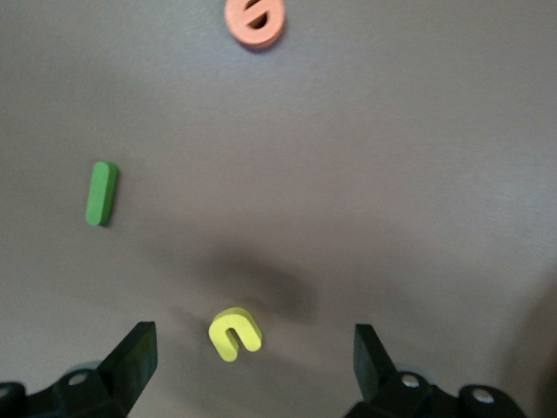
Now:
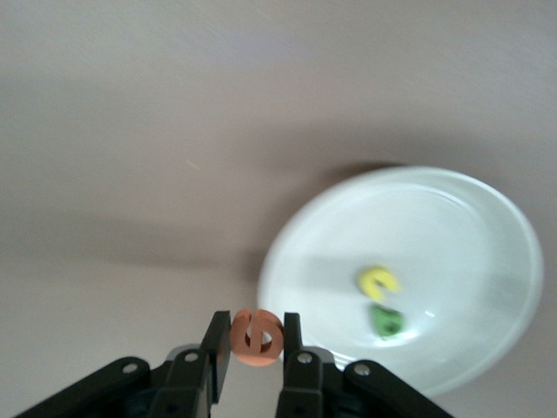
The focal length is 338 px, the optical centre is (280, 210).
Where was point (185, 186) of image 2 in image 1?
[534, 155]
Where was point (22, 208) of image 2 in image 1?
[288, 90]
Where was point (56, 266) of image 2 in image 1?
[278, 192]
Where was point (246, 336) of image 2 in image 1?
moved
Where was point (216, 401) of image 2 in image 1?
on the gripper
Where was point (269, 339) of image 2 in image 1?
moved
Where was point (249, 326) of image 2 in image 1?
moved
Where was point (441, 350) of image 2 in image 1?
out of view
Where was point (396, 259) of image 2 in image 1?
out of view
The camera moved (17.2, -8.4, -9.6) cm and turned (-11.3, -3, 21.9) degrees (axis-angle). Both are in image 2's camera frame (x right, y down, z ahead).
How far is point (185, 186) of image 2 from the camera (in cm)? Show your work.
In image 1: (534, 155)
Lens distortion: small
Corrected for the turn = (534, 155) rotated by (11.3, 3, -21.9) degrees = (528, -28)
Disparity in x = 528 - 185 = 343 px
Pixels from centre = 528 - 280 = 248 px
Depth = (focal length × move right - pixels from centre × move ahead) / disparity = (338 × 17.2 - 248 × (-9.6)) / 343 = (5813.6 - (-2380.8)) / 343 = 8194.4 / 343 = 23.9 cm
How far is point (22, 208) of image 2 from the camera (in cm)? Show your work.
In image 1: (288, 90)
Lens distortion: small
Corrected for the turn = (288, 90) rotated by (11.3, 3, -21.9) degrees = (244, 13)
Disparity in x = 244 - 22 = 222 px
Pixels from centre = 244 - 280 = -36 px
Depth = (focal length × move right - pixels from centre × move ahead) / disparity = (338 × 17.2 - (-36) × (-9.6)) / 222 = (5813.6 - 345.6) / 222 = 5468 / 222 = 24.6 cm
